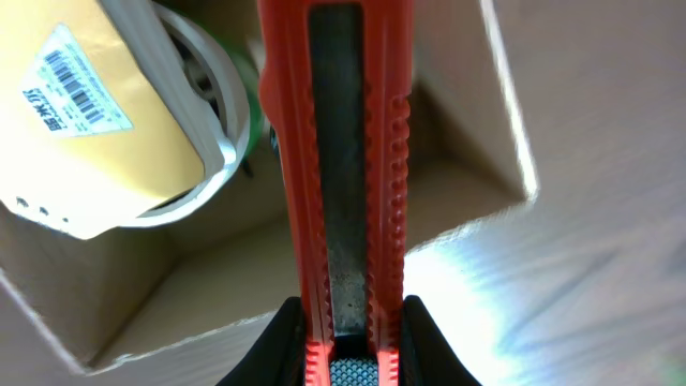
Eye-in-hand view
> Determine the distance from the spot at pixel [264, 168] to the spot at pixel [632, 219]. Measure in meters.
Approximately 0.256 meters
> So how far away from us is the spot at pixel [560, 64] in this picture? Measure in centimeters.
Approximately 20.9 centimeters
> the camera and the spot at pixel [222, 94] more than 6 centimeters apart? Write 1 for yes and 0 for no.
1
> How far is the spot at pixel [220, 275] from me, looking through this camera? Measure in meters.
Approximately 0.187 meters
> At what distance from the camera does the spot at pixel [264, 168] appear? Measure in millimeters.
Approximately 216 millimeters
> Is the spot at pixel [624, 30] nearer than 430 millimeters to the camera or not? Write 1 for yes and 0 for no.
1
